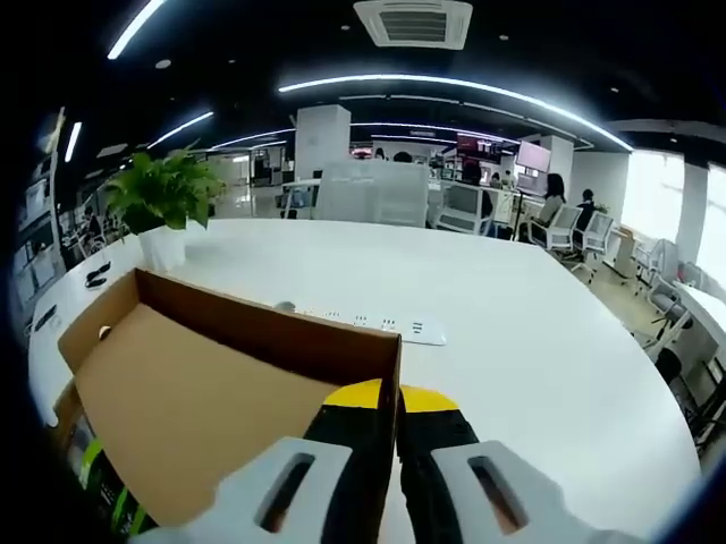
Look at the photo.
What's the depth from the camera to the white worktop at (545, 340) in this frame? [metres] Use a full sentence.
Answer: The z-distance from the camera to the white worktop at (545, 340) is 0.306m.
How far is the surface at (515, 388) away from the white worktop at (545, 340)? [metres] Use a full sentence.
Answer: In the real scene, the surface at (515, 388) and the white worktop at (545, 340) are separated by 0.129m, point to point.
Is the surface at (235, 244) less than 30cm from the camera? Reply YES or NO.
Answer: NO.
